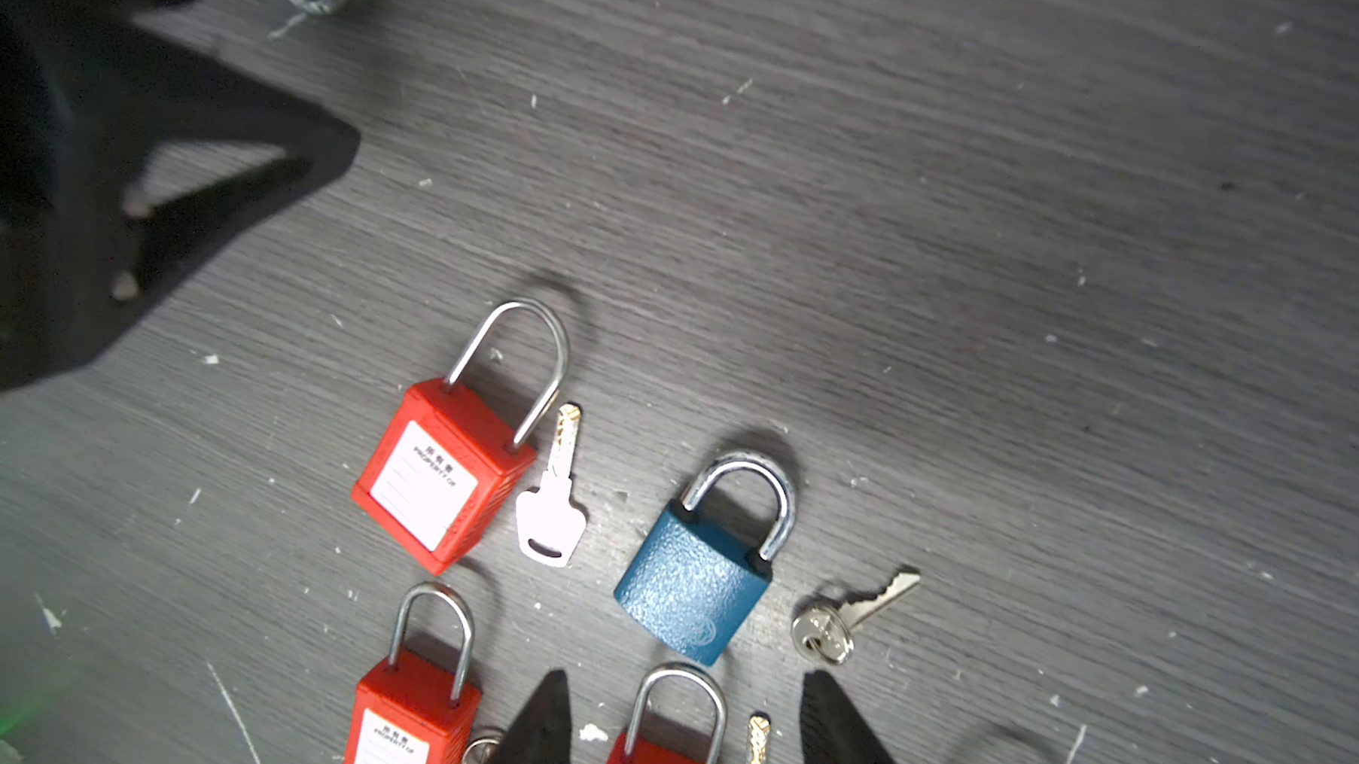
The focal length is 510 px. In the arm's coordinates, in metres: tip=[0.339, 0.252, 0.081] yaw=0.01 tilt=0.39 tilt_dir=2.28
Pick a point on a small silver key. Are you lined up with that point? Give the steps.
Small silver key: at (825, 625)
Going straight down, the gripper lands at: (735, 560)
Offset right in the image: about 0.026 m
Offset up in the image: about -0.022 m
Image right, in the arm's axes = (cos(yaw), sin(yaw)) = (cos(0.01), sin(0.01)) = (1.000, 0.010)
Image up, in the arm's axes = (-sin(yaw), cos(yaw)) = (-0.010, 1.000)
Move = offset right * image right + offset up * image up = 0.026 * (1.000, 0.010) + (-0.022) * (-0.010, 1.000) = (0.026, -0.022) m
New position = tip + move = (0.339, 0.252) + (0.026, -0.022) = (0.365, 0.230) m
Length of the move = sqrt(0.026^2 + (-0.022)^2) = 0.034 m
Lined up (within 0.02 m)? 0.034 >= 0.02, so no
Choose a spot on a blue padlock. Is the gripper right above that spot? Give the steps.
Blue padlock: at (695, 581)
Going straight down, the gripper lands at: (735, 560)
Offset right in the image: about -0.012 m
Offset up in the image: about -0.007 m
Image right, in the arm's axes = (cos(yaw), sin(yaw)) = (cos(0.01), sin(0.01)) = (1.000, 0.010)
Image up, in the arm's axes = (-sin(yaw), cos(yaw)) = (-0.010, 1.000)
Move = offset right * image right + offset up * image up = -0.012 * (1.000, 0.010) + (-0.007) * (-0.010, 1.000) = (-0.012, -0.007) m
New position = tip + move = (0.339, 0.252) + (-0.012, -0.007) = (0.327, 0.245) m
Length of the move = sqrt((-0.012)^2 + (-0.007)^2) = 0.014 m
Lined up (within 0.02 m)? 0.014 < 0.02, so yes
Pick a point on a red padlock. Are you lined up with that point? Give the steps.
Red padlock: at (444, 471)
Going straight down, the gripper lands at: (735, 560)
Offset right in the image: about -0.088 m
Offset up in the image: about 0.022 m
Image right, in the arm's axes = (cos(yaw), sin(yaw)) = (cos(0.01), sin(0.01)) = (1.000, 0.010)
Image up, in the arm's axes = (-sin(yaw), cos(yaw)) = (-0.010, 1.000)
Move = offset right * image right + offset up * image up = -0.088 * (1.000, 0.010) + 0.022 * (-0.010, 1.000) = (-0.088, 0.021) m
New position = tip + move = (0.339, 0.252) + (-0.088, 0.021) = (0.251, 0.273) m
Length of the move = sqrt((-0.088)^2 + 0.021^2) = 0.090 m
Lined up (within 0.02 m)? 0.090 >= 0.02, so no
